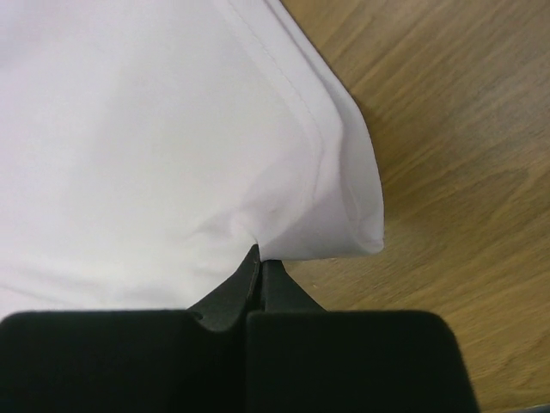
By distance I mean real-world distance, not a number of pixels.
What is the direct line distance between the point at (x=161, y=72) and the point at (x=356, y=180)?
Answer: It's about 107 millimeters.
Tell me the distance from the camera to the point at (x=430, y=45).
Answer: It's roughly 122 millimeters from the lens.
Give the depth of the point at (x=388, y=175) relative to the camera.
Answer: The camera is 147 millimeters from the point at (x=388, y=175).
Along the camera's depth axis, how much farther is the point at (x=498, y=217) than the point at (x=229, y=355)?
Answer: I'd say 90 millimeters.
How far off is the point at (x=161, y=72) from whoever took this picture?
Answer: Looks like 163 millimeters.
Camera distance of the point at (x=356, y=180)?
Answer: Approximately 151 millimeters.
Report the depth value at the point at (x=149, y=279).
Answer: Roughly 231 millimeters.
